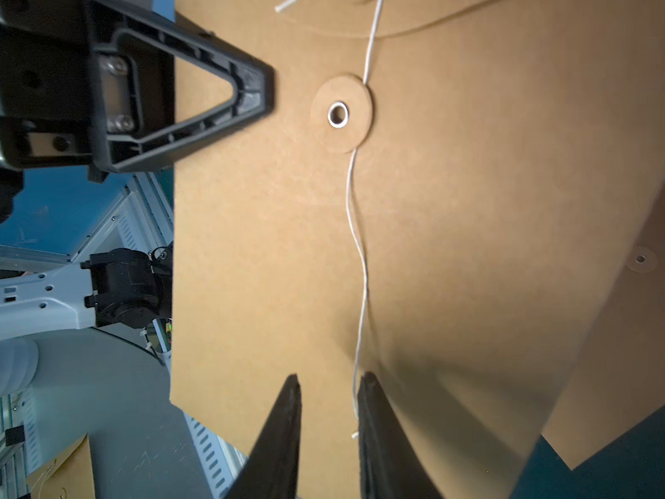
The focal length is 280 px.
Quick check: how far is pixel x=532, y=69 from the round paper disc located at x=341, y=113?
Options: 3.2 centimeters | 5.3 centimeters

5.3 centimeters

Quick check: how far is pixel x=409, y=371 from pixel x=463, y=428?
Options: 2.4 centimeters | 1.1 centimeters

2.4 centimeters

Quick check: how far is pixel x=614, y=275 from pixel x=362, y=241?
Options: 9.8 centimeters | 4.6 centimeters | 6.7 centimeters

6.7 centimeters

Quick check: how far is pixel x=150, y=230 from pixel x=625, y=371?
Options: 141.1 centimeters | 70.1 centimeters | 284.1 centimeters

70.1 centimeters

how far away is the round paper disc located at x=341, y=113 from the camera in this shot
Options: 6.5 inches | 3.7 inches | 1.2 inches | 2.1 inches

3.7 inches

